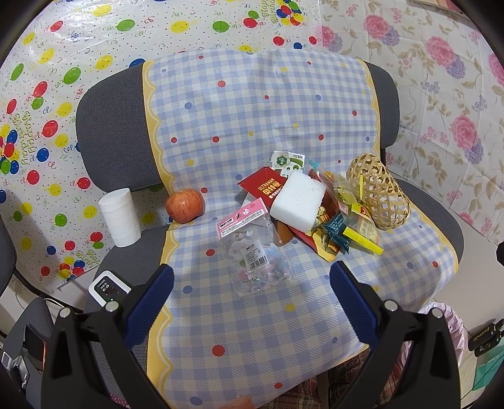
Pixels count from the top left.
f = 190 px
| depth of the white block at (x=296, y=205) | 29 cm |
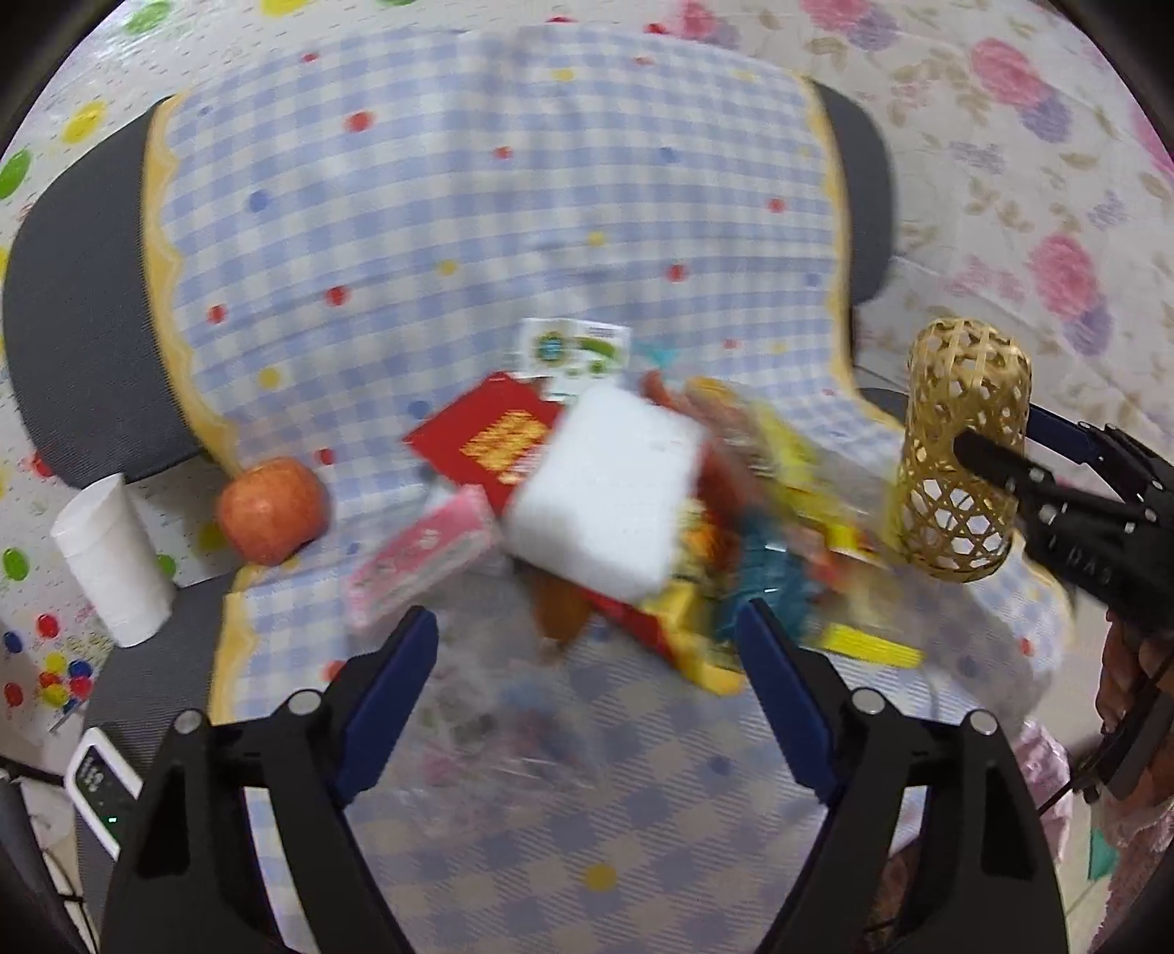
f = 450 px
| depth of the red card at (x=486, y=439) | 23 cm |
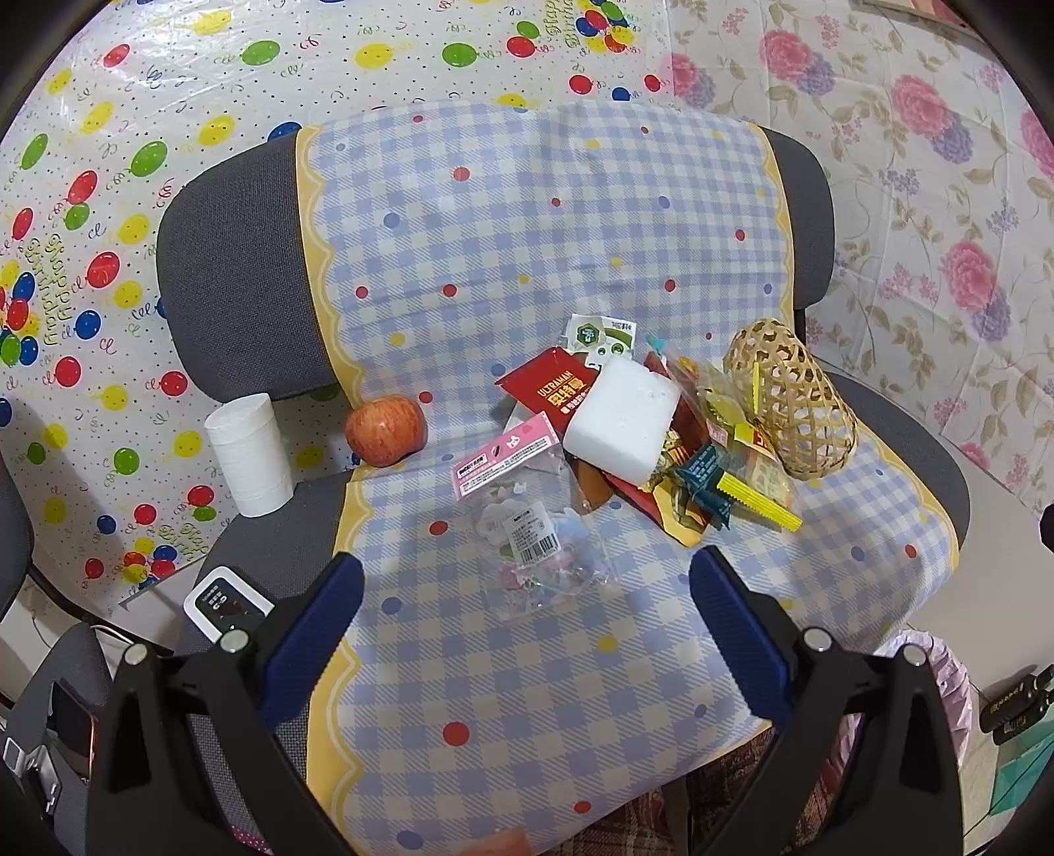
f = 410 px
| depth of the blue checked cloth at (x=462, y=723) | 19 cm |
